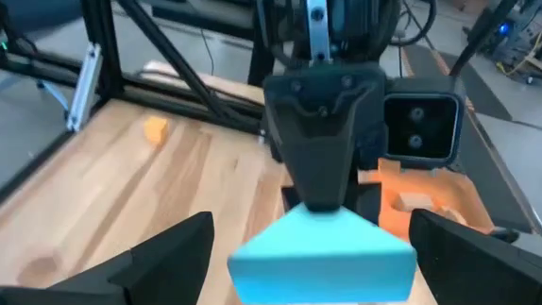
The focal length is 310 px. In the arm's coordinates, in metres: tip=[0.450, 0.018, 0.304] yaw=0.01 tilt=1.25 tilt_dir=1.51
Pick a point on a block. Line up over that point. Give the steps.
Block: at (322, 257)
Where the gripper would land: (312, 224)
Offset right in the image: about -0.001 m
Offset up in the image: about -0.019 m
Image right, in the arm's axes = (cos(yaw), sin(yaw)) = (cos(0.01), sin(0.01)) = (1.000, 0.010)
Image up, in the arm's axes = (-sin(yaw), cos(yaw)) = (-0.010, 1.000)
Move = offset right * image right + offset up * image up = -0.001 * (1.000, 0.010) + (-0.019) * (-0.010, 1.000) = (-0.001, -0.019) m
New position = tip + move = (0.450, 0.018) + (-0.001, -0.019) = (0.449, -0.001) m
Length of the move = sqrt((-0.001)^2 + (-0.019)^2) = 0.019 m
Lined up before moving (within 0.02 m)? 0.019 < 0.02, so yes
